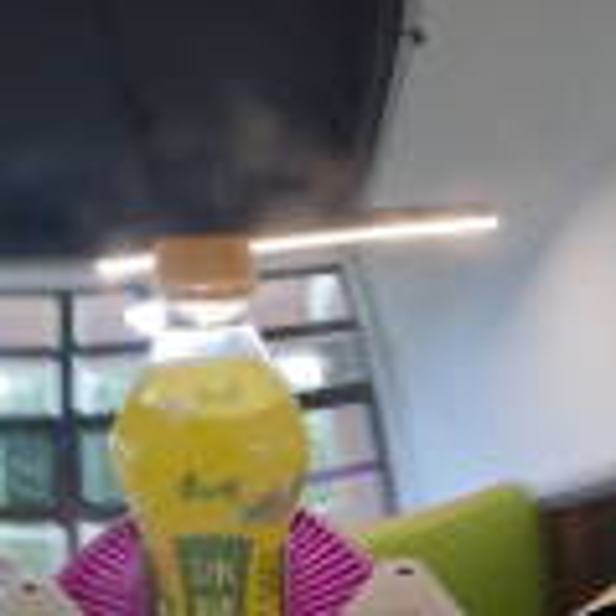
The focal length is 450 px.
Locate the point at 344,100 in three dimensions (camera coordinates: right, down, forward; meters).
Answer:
(0.296, -1.369, 2.798)

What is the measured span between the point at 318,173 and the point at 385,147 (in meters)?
0.711

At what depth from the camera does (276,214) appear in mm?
3659

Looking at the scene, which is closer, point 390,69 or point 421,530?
point 421,530

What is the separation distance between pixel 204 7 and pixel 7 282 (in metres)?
2.479

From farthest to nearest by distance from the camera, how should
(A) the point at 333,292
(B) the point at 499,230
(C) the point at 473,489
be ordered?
(A) the point at 333,292
(C) the point at 473,489
(B) the point at 499,230

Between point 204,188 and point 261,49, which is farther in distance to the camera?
point 204,188

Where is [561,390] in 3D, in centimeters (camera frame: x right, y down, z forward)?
(103.0, 30.5, 155.9)

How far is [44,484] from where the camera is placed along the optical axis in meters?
2.576

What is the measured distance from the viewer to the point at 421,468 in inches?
114.16

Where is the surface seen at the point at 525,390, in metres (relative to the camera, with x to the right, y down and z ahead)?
(0.981, 0.344, 1.806)

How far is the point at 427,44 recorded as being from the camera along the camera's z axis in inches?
78.73

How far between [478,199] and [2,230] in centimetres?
316.7

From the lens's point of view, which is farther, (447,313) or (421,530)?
(447,313)

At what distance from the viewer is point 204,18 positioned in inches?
79.03

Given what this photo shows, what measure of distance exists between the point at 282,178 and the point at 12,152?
192.3 cm

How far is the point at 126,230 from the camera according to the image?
3282mm

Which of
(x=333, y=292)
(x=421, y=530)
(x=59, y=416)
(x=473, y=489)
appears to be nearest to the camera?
(x=421, y=530)

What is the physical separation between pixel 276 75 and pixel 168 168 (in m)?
0.990

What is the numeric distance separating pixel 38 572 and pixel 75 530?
0.425 meters

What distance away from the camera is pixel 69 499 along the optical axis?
2.604 meters

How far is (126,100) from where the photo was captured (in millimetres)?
2318

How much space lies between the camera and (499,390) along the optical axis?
2.004m
